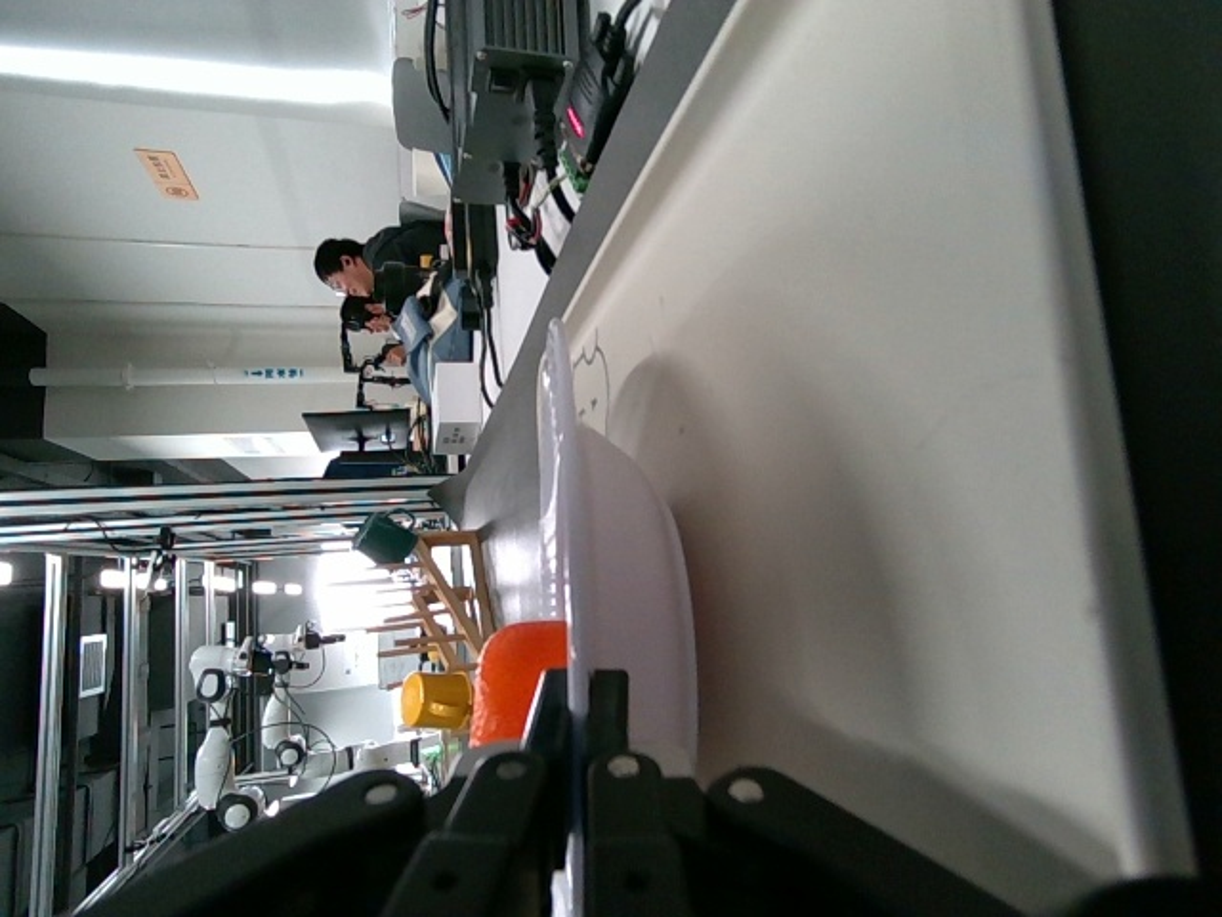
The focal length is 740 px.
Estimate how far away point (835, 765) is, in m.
0.154
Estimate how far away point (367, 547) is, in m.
1.054
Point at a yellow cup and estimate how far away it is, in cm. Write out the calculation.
Location: (434, 702)
Opposite edges: (435, 726), (437, 672)
Size in the image = √((437 − 435)² + (726 − 672)²) = 54 px
True size ≈ 6.3 cm
Depth = focal length × true size ÷ size in the image = 740 × 6.3 ÷ 54 = 86.3 cm
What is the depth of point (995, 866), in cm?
11.1
